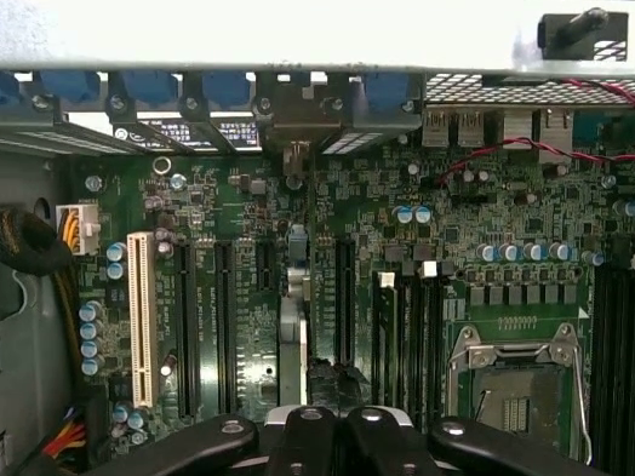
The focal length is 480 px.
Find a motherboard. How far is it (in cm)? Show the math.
Location: (438, 284)
Endpoints: (80, 281), (595, 286)
Span in the image = √((595 − 80)² + (286 − 281)²) = 515 px
Physical span ≈ 27.3 cm
Depth = focal length × physical span / span in the image = 480 × 27.3 / 515 = 25.4 cm
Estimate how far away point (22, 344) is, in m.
0.202
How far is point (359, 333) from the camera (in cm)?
25.0
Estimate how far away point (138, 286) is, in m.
0.231
